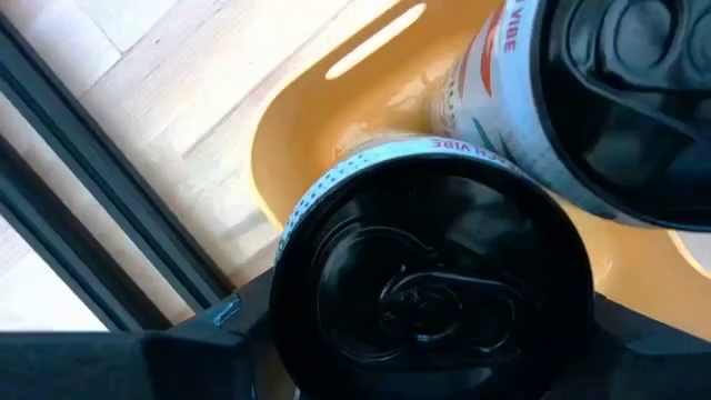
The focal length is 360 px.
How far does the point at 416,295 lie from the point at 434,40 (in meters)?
0.153

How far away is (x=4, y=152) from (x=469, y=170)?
29.2 centimetres

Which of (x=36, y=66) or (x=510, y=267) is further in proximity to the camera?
(x=36, y=66)

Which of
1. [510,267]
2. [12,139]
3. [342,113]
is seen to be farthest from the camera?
[12,139]

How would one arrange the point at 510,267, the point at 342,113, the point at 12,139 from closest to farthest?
the point at 510,267, the point at 342,113, the point at 12,139

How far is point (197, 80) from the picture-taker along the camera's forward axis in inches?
8.45

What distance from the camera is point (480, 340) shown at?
0.222 ft

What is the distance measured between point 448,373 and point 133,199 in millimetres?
216

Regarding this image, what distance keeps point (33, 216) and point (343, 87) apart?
0.210 meters

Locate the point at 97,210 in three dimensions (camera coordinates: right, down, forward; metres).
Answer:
(-0.172, 0.005, 0.235)

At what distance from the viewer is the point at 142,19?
20.9 cm

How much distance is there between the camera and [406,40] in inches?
6.36

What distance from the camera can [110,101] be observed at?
22.1 centimetres

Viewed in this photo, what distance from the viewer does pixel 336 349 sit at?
6.9 centimetres

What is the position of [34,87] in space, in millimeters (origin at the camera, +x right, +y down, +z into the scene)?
(-188, -67, 206)

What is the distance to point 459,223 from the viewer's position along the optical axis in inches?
2.61

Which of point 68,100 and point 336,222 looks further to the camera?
point 68,100

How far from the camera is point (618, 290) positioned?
0.694 ft

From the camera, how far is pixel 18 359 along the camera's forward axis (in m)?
0.035

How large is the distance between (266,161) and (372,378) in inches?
4.29

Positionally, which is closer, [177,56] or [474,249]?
[474,249]

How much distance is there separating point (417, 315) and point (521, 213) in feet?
0.088

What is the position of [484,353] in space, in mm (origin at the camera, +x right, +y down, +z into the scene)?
(24, 29, 68)
